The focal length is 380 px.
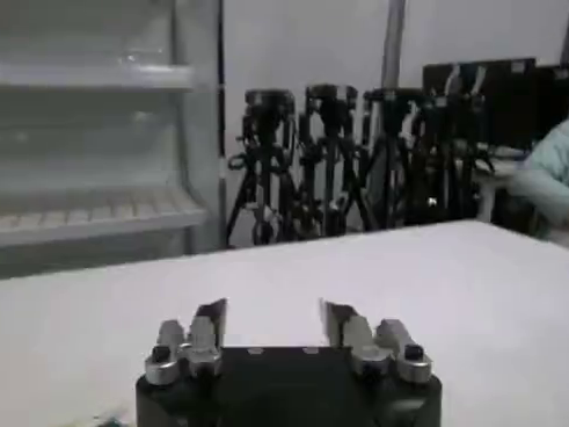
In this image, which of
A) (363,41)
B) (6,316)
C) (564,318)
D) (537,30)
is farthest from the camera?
(537,30)

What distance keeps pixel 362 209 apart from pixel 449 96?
1.851 ft

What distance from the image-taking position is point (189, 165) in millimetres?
1200

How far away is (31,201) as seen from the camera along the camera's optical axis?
1.071 meters

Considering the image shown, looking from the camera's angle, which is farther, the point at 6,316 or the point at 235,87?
the point at 235,87

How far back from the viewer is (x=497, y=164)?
5.551ft

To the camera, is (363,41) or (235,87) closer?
(235,87)

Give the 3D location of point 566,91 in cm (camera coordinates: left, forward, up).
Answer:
(-109.8, 159.4, 47.9)

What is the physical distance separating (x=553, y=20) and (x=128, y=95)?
245.2cm

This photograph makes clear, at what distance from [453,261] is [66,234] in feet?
2.755

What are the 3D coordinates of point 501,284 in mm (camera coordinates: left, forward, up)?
(-292, 540, -97)

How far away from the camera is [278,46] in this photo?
160.2 cm

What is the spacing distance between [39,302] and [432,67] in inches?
78.77

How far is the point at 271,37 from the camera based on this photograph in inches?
62.15

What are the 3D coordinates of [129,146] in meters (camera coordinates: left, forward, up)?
(0.526, 1.254, 0.225)

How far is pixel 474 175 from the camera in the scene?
1.537 m

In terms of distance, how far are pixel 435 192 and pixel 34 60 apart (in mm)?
1505

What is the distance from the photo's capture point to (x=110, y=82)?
885mm

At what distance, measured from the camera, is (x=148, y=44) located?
1.238 meters

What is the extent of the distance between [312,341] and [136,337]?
18.1 cm

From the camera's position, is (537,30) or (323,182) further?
(537,30)

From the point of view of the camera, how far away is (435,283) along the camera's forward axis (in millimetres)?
534

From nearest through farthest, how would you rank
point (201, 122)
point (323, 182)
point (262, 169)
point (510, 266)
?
1. point (510, 266)
2. point (201, 122)
3. point (262, 169)
4. point (323, 182)
